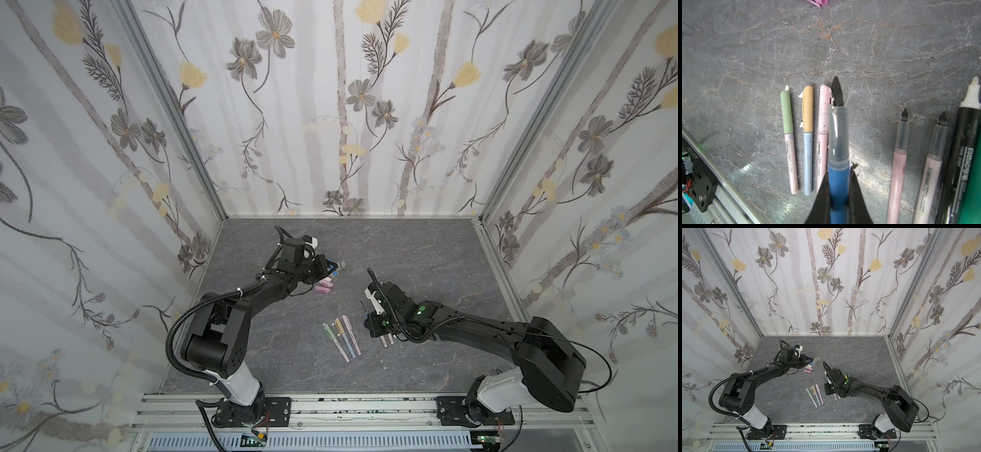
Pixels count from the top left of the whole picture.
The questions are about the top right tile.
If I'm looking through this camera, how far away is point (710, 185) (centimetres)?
26.4
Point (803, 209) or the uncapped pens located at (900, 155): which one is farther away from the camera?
point (803, 209)
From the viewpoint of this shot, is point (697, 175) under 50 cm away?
yes
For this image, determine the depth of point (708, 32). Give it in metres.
0.296
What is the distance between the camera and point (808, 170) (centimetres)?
17.5
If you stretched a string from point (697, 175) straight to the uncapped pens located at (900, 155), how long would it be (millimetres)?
387
